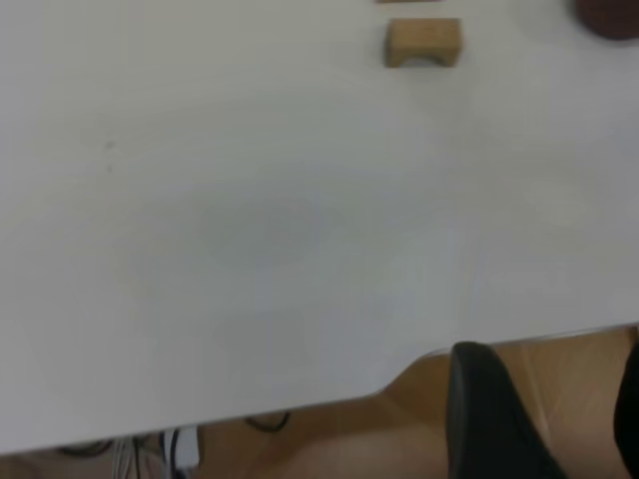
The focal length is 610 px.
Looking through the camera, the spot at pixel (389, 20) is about 58 cm away.
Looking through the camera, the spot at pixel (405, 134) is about 54 cm away.
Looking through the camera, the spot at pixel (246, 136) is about 53 cm away.
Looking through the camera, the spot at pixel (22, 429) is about 44 cm away.
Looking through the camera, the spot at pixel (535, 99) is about 55 cm away.
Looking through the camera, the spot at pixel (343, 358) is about 47 cm away.
